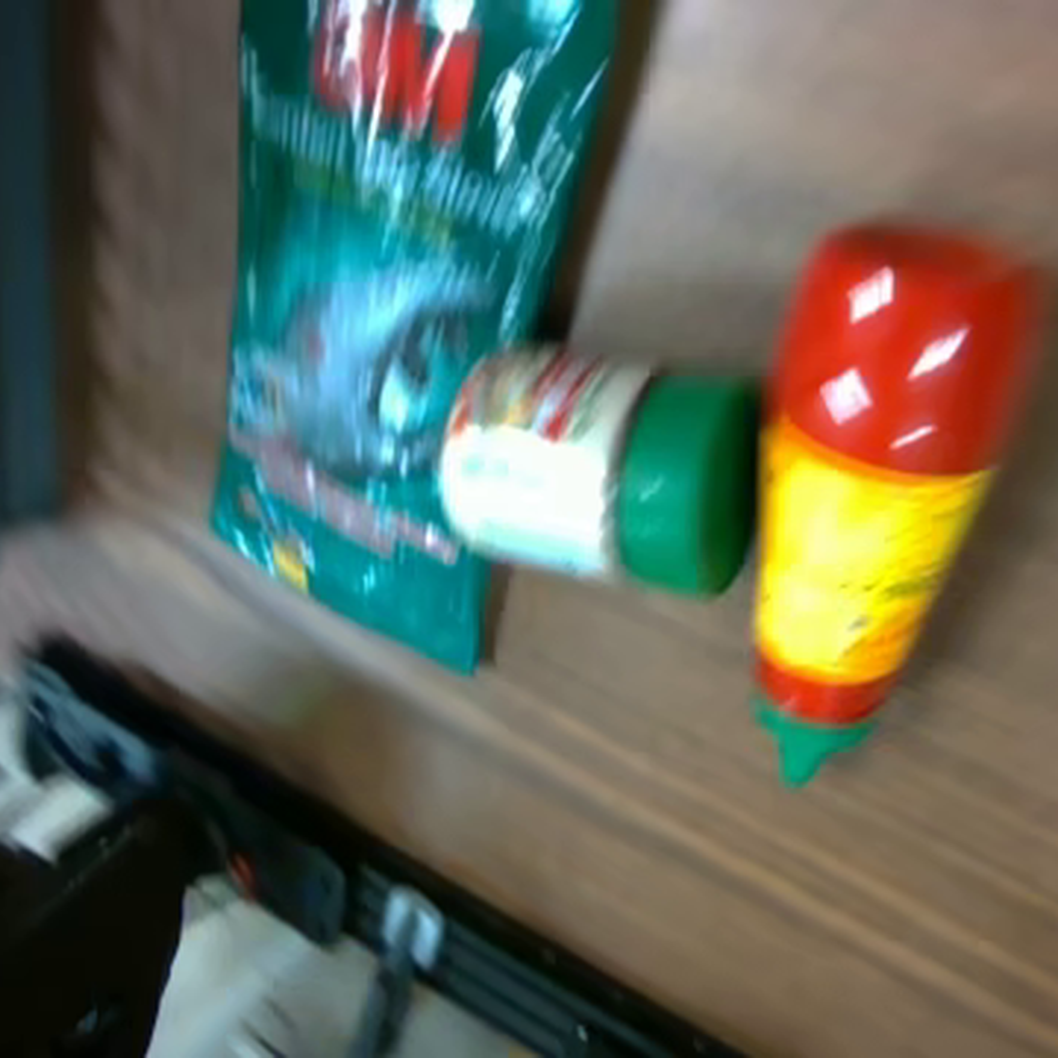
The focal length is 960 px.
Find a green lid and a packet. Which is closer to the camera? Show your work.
Green lid: at (692, 445), depth ≈ 25.2 cm
Packet: at (418, 113), depth ≈ 29.4 cm
Compare the depths: 25.2 < 29.4
Answer: green lid
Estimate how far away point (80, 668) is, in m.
0.514
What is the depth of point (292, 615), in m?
0.436
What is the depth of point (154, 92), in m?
0.356
